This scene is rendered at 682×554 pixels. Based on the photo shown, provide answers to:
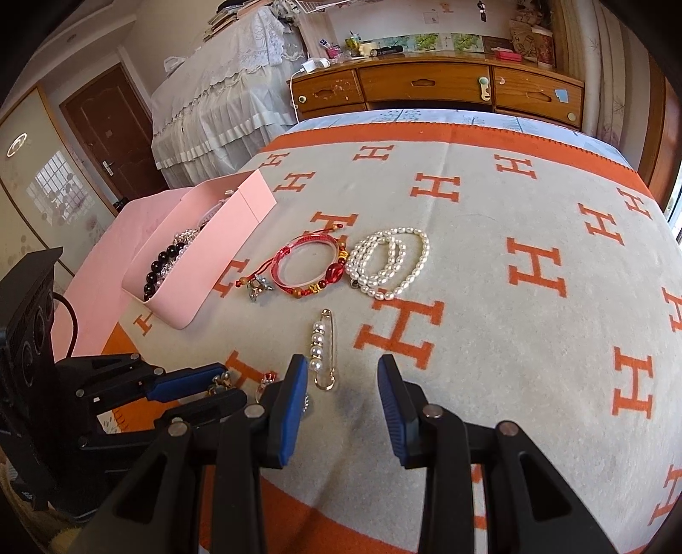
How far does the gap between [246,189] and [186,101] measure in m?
1.680

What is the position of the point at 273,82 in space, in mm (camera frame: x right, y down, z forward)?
(-324, -1008, 907)

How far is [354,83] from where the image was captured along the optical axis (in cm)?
76.5

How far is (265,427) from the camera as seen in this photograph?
0.231ft

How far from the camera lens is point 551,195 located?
0.176 meters

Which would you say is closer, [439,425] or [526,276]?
[439,425]

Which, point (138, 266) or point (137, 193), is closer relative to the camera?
point (138, 266)

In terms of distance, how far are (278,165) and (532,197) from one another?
33.7 centimetres

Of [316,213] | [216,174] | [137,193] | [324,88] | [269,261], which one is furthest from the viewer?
[137,193]

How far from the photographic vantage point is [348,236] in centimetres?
21.2

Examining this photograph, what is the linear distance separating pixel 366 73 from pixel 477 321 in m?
1.017

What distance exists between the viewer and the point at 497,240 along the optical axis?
16.8 centimetres

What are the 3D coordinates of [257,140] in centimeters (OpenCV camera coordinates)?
(-42.5, -77.1, 109.9)

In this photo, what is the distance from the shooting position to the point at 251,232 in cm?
25.9

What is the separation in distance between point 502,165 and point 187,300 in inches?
13.57

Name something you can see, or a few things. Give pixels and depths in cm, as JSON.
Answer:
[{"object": "pearl pin", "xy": [317, 351], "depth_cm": 15.7}]

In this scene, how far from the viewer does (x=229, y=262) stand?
23.9 cm

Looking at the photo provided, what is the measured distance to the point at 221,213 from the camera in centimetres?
21.9
